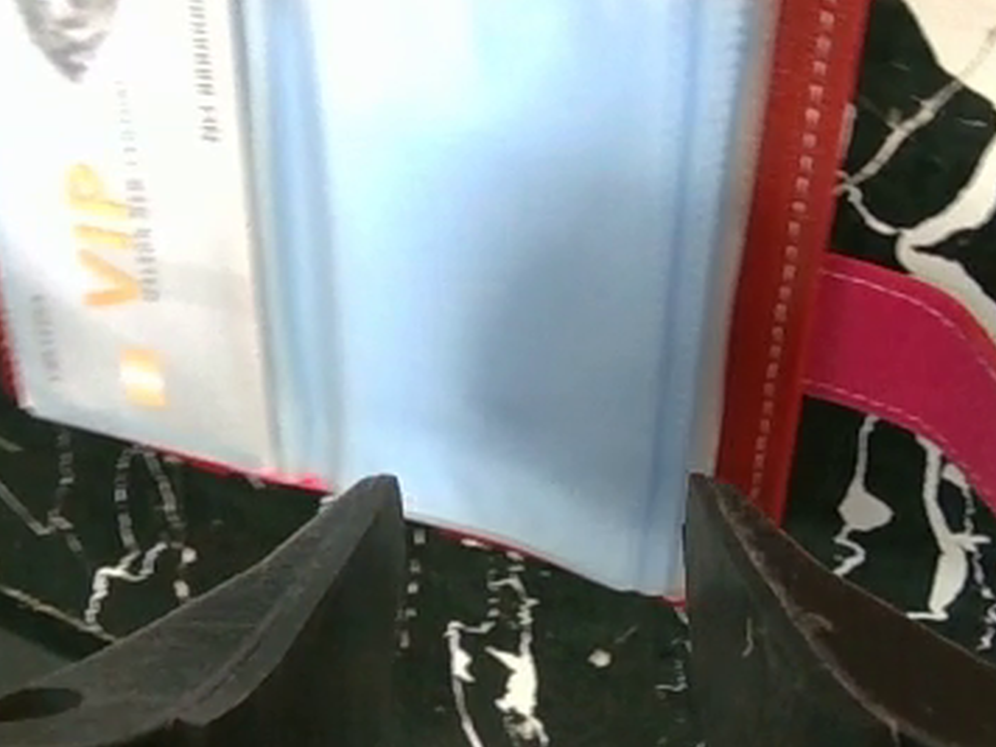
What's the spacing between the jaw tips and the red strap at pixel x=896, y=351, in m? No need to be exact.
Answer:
The fingertips are 0.05 meters from the red strap at pixel x=896, y=351.
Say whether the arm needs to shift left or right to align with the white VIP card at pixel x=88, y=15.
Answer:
For the white VIP card at pixel x=88, y=15, it's left.
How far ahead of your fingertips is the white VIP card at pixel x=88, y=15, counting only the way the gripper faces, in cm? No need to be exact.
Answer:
Looks like 7 centimeters.
